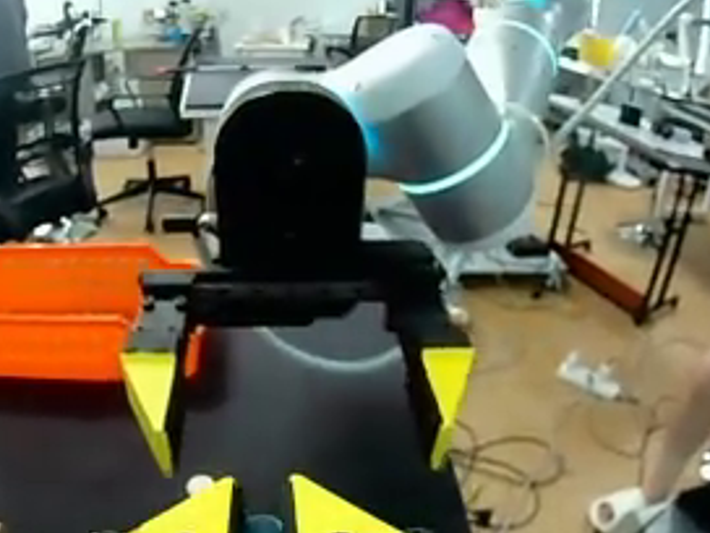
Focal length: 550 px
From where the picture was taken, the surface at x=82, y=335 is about 47.6 cm away.
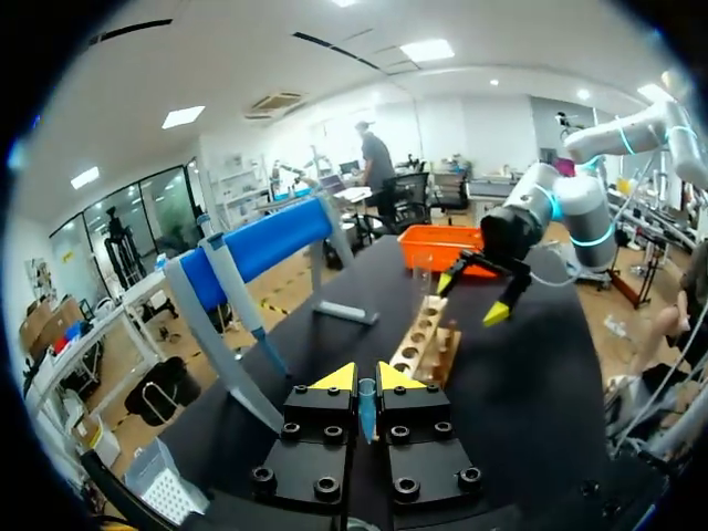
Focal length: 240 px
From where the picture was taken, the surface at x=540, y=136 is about 321.9 cm away.
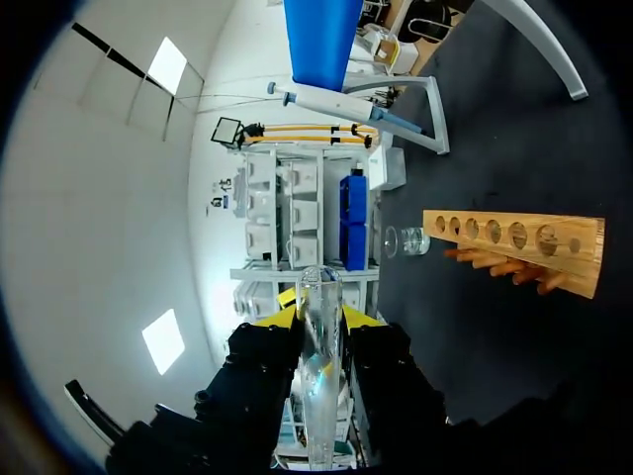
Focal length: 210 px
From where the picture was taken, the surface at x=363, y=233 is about 182.2 cm away.
